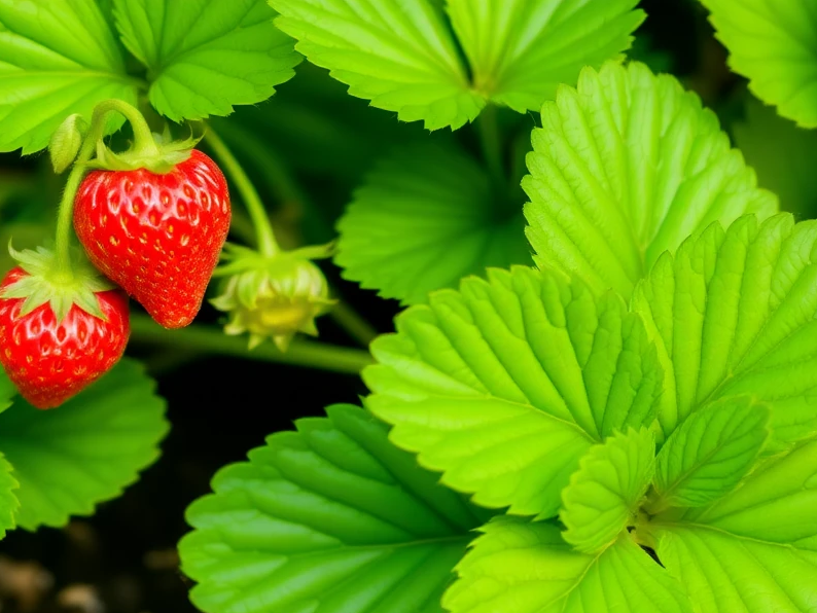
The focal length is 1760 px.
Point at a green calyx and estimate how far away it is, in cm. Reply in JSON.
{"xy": [56, 285], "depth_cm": 31.5}
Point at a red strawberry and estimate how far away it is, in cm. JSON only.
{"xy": [156, 231], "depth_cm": 29.9}
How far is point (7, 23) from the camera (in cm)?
33.3
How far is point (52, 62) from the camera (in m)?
0.336
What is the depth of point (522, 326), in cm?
29.7
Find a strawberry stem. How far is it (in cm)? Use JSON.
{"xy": [247, 193], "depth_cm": 34.9}
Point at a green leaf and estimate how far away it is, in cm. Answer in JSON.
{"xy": [512, 385], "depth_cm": 29.8}
